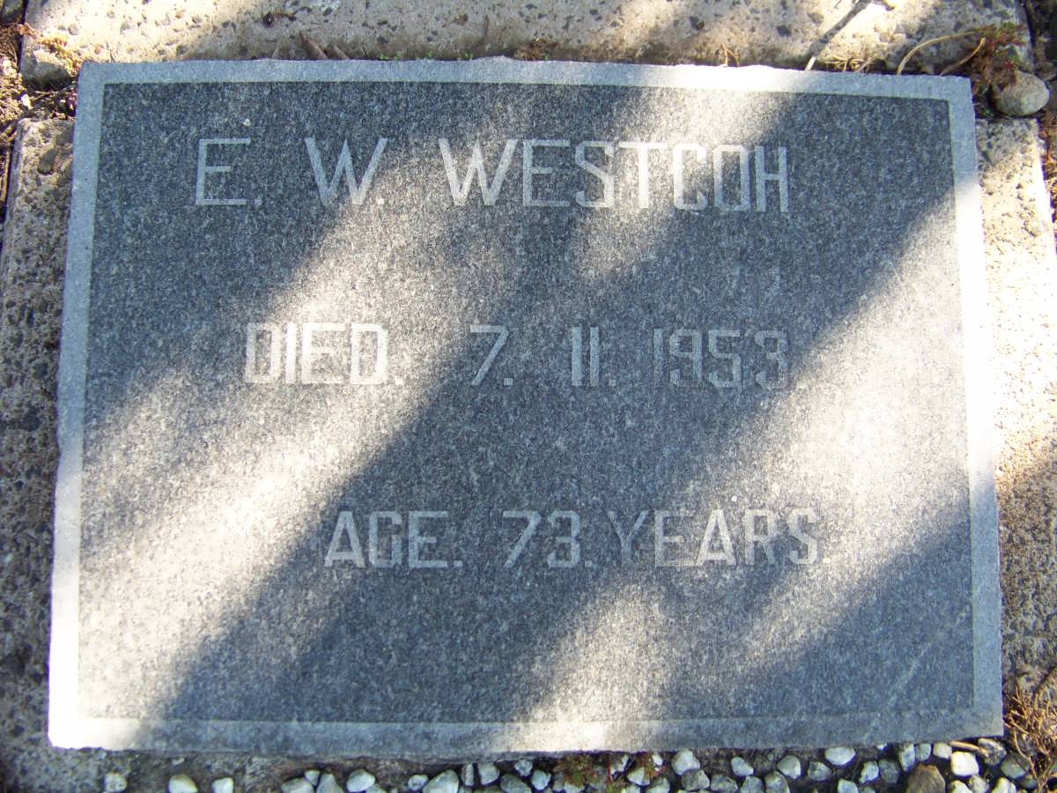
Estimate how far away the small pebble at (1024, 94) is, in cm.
80.4
